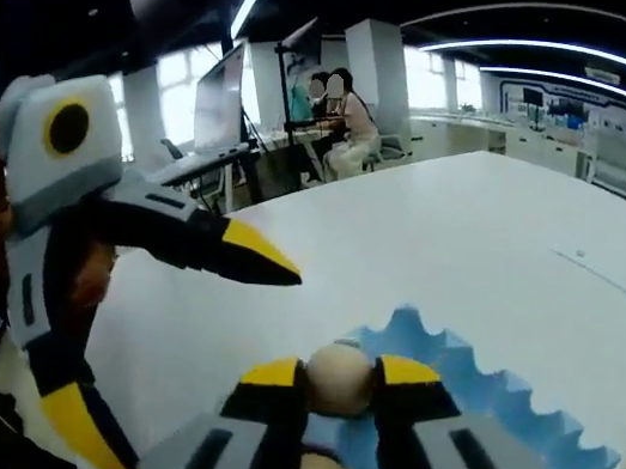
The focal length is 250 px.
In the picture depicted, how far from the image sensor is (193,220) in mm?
124

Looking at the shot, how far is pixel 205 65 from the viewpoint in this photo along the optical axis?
3.23 m

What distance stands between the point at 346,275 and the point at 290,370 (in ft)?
0.59

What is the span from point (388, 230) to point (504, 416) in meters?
0.28

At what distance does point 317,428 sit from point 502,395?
10.1 cm

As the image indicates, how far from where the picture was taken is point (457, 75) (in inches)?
173.07

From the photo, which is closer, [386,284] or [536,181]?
[386,284]

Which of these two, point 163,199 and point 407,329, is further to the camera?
point 407,329

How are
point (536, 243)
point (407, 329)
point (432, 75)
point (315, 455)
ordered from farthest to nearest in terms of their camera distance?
1. point (432, 75)
2. point (536, 243)
3. point (407, 329)
4. point (315, 455)

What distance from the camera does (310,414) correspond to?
0.10 m

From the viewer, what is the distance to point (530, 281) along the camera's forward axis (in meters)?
0.19

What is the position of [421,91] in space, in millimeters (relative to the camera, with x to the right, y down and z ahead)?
(2233, -3104, 4387)

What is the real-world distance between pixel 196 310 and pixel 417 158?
3.47 meters

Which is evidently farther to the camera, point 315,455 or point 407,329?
point 407,329

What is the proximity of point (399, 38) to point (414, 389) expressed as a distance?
497.0 cm

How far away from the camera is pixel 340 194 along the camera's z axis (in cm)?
49.7

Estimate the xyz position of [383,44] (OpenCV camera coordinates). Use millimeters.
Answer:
(1074, -3212, 3220)

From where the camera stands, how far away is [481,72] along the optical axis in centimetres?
437.3

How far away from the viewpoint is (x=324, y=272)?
0.911ft

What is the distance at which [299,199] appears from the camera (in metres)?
0.51

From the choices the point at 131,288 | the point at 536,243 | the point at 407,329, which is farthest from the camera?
the point at 131,288

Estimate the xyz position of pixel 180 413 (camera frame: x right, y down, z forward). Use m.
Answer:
(-0.107, 0.135, 0.137)

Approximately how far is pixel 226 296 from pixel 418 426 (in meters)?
0.25
